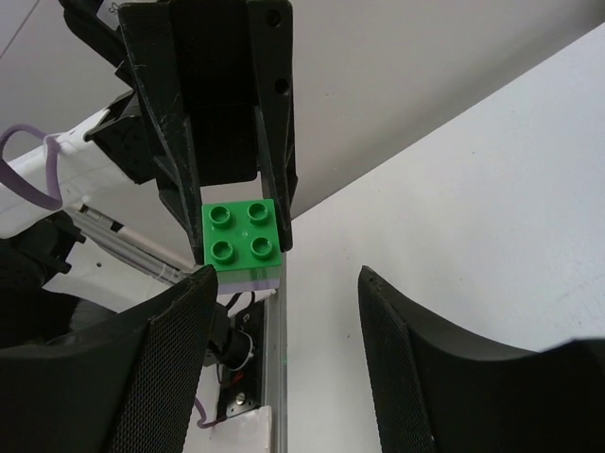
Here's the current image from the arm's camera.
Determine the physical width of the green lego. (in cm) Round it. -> 3 centimetres
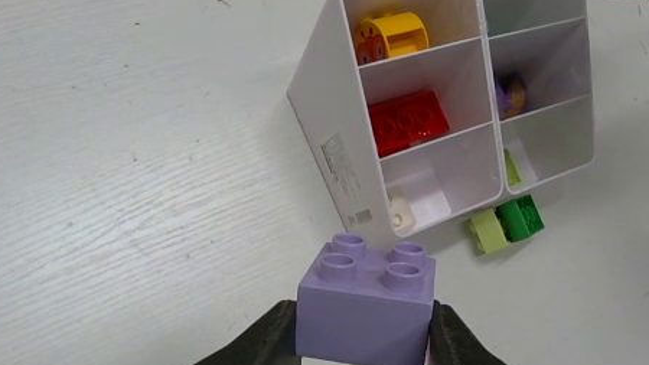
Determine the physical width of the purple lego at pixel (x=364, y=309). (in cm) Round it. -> 3 centimetres
